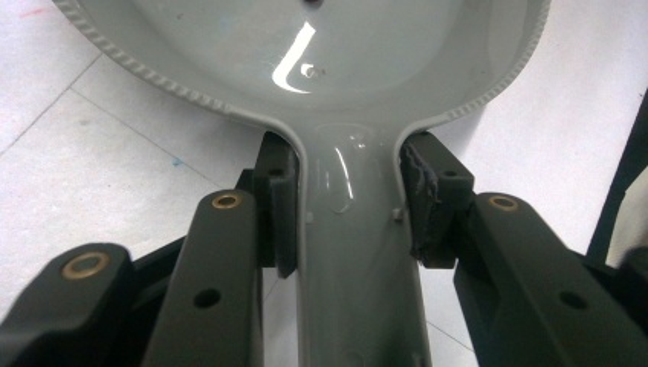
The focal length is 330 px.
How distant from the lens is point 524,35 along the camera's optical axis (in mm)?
107

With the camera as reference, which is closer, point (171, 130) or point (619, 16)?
point (171, 130)

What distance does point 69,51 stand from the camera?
11.2 cm

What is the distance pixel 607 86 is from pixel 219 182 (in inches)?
7.30

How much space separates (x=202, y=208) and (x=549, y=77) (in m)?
0.16

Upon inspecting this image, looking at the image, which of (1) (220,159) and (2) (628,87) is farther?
(2) (628,87)

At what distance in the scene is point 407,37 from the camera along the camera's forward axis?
128mm

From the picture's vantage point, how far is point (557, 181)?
0.14m

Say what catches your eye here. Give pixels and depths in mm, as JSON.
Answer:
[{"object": "dustpan handle", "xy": [355, 253], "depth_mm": 83}]

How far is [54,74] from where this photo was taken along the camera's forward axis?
110 mm

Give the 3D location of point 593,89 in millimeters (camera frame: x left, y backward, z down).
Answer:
(-129, -157, -45)

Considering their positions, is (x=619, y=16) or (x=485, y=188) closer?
(x=485, y=188)

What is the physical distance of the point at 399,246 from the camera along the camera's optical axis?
0.08 meters

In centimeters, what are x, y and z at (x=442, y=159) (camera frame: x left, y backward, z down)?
(-2.9, -8.0, -0.6)

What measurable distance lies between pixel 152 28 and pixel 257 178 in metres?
0.07

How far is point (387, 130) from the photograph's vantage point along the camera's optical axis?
0.322 ft

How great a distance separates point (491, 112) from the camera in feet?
0.47

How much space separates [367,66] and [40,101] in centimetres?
11.1
